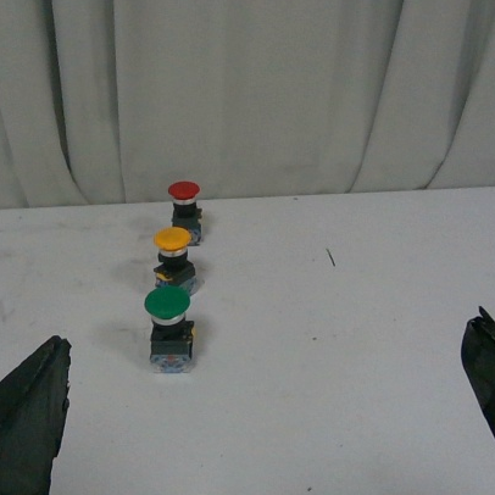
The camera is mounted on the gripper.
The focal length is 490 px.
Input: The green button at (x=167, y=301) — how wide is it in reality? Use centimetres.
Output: approximately 3.6 cm
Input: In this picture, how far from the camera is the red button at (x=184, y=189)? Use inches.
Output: approximately 23.0 in
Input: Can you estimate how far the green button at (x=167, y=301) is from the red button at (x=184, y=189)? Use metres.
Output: approximately 0.212 m
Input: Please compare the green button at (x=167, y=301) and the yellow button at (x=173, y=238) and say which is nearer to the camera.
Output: the green button
